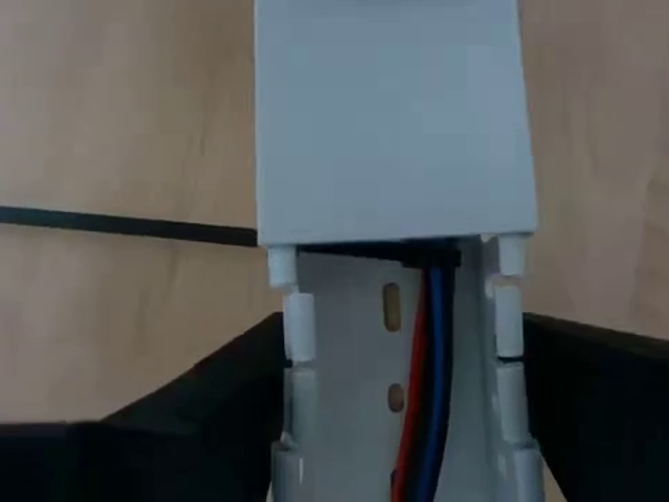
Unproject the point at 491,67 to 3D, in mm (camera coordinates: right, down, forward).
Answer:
(29, -34, 82)

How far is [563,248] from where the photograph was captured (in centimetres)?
11.9

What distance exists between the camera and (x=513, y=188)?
0.079m

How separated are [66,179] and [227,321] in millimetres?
67

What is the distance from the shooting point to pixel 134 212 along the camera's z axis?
0.448 feet

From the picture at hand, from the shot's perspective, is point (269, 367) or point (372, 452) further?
point (372, 452)

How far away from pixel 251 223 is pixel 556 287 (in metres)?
0.086

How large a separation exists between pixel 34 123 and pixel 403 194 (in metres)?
0.128

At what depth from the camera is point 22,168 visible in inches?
5.64

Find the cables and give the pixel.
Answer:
(428, 363)

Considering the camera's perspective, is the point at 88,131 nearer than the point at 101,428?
No

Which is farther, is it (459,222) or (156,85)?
(156,85)

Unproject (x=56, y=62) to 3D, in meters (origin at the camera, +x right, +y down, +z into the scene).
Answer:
(-0.088, -0.060, 0.147)

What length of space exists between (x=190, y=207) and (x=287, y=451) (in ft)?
0.263

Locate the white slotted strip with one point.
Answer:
[390, 126]

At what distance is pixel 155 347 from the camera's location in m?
0.130

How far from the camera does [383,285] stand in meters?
0.104

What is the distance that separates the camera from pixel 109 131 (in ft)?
0.464

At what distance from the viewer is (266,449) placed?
0.249 ft
